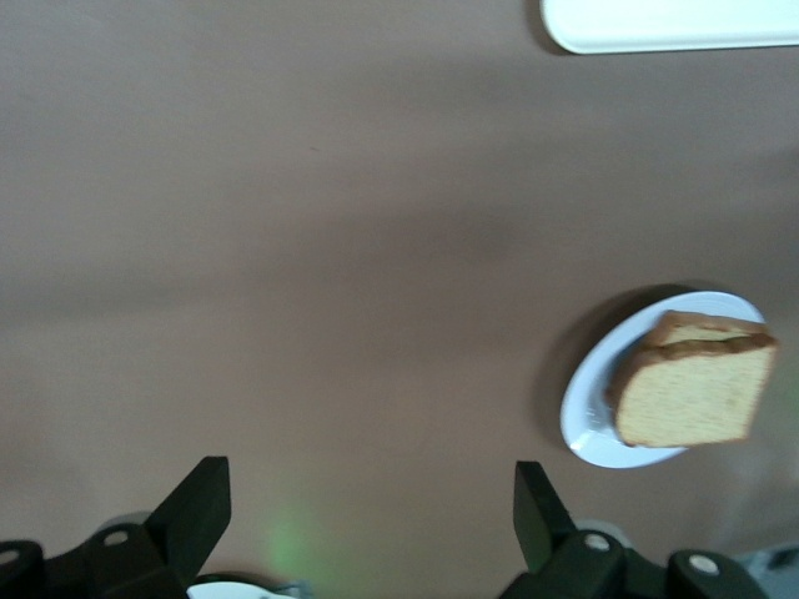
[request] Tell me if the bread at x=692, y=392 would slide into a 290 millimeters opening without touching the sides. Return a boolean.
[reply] true
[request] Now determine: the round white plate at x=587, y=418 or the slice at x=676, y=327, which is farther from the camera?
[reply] The round white plate, it's more distant.
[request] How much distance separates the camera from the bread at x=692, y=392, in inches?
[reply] 17.5 inches or so.
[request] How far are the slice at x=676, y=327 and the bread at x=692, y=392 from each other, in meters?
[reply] Straight line: 0.069 meters.
